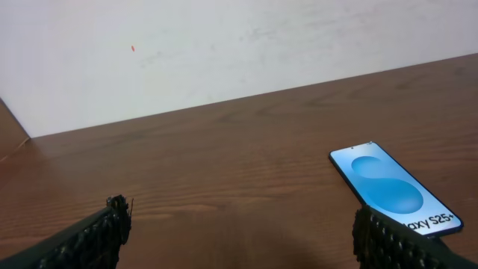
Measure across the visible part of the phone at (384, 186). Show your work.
True span: about 15.3 cm
Edge pixels: (342, 148), (438, 235)
Span in pixels = sqrt((438 - 342)^2 + (235 - 148)^2) = 130 px
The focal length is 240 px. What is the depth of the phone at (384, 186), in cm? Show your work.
Distance = focal length * true span / span in pixels = 240 * 15.3 / 130 = 28.2 cm
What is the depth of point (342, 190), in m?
0.31
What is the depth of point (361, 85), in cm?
56.0
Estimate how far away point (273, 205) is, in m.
0.31
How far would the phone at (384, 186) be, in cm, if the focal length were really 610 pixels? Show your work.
Distance = focal length * true span / span in pixels = 610 * 15.3 / 130 = 71.8 cm
